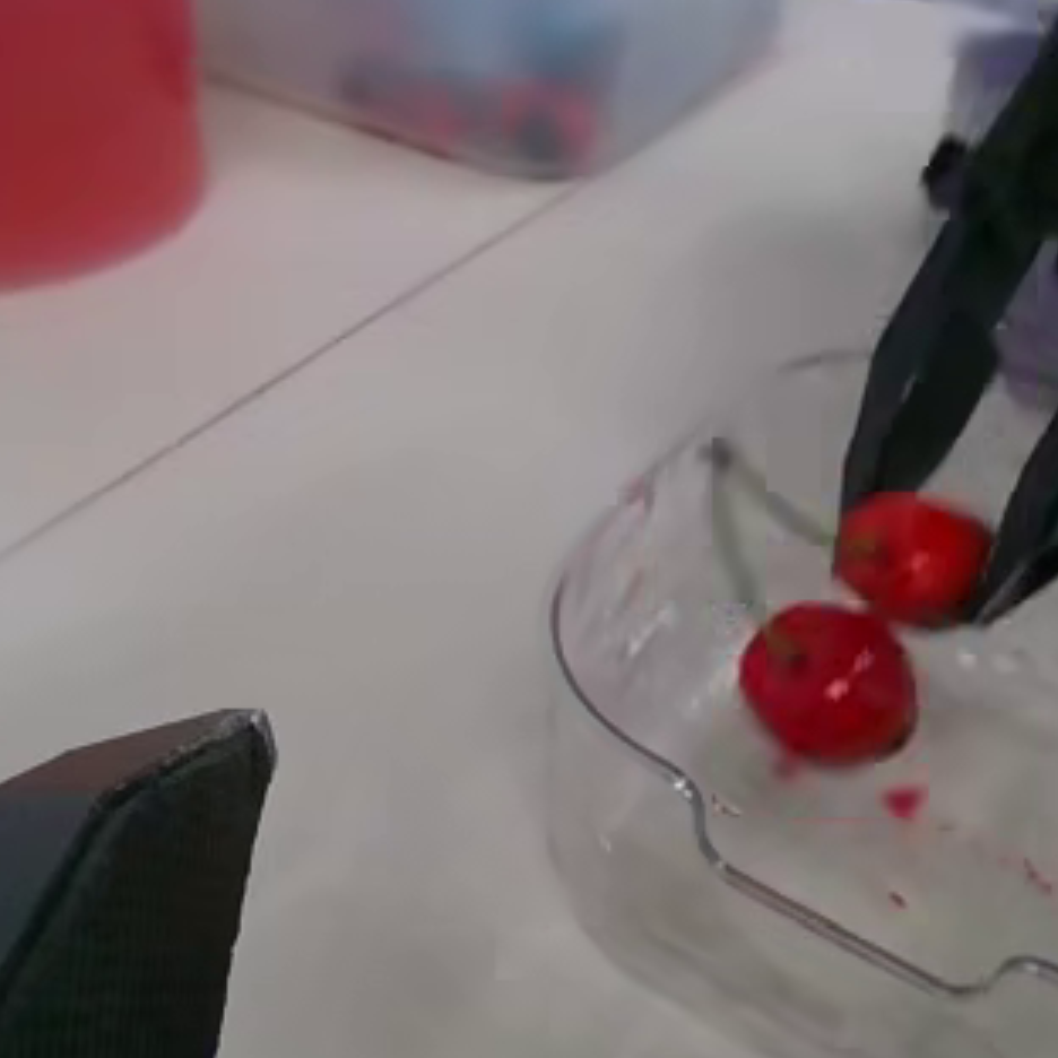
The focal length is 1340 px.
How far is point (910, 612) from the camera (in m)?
0.23
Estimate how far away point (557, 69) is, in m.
0.50
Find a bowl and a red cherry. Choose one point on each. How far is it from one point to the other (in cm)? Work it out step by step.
Bowl: pixel (961, 927), depth ≈ 28.6 cm
Red cherry: pixel (825, 673), depth ≈ 22.1 cm
Gap across the image ≈ 6.8 cm
Depth gap = 28.6 − 22.1 = 6.5 cm
Distance = √(gap across the image² + depth gap²) = √(6.8² + 6.5²) = 9.4 cm
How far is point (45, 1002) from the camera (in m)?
0.06
